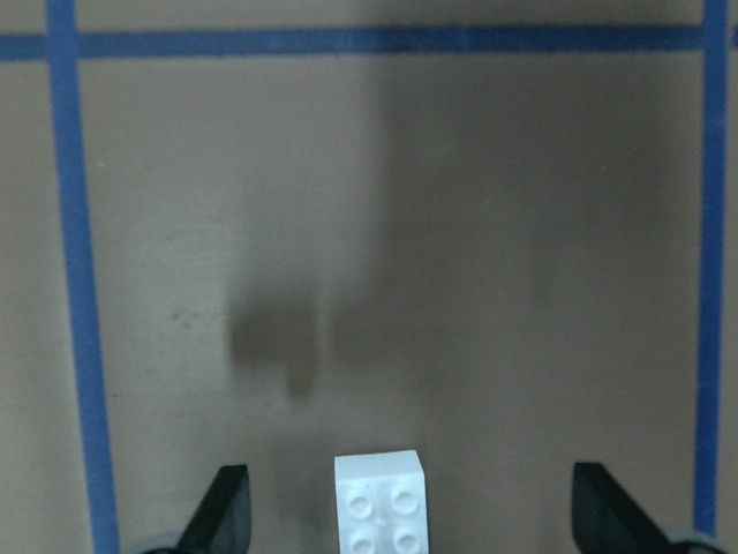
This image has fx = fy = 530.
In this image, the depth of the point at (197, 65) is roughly twenty centimetres.
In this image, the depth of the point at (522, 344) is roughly twenty-two centimetres.
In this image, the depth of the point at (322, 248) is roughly twenty-one centimetres.
